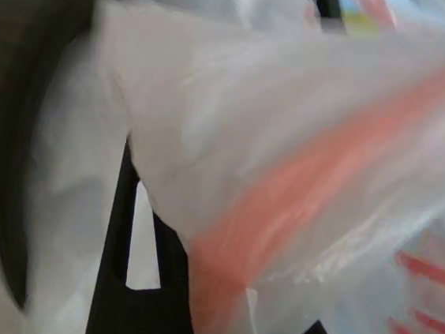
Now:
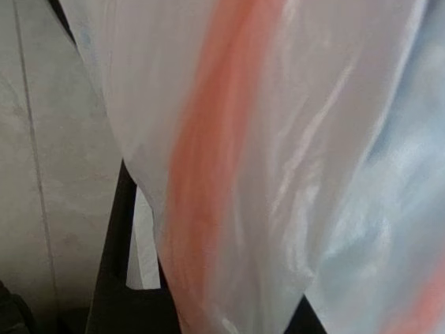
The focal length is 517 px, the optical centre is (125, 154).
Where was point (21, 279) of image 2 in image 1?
out of view
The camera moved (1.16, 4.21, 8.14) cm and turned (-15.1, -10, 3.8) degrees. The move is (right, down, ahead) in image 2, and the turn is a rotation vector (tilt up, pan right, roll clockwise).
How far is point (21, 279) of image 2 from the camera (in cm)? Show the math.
In image 1: out of view, so can't triangulate
Depth by eye ≈ 55.3 cm
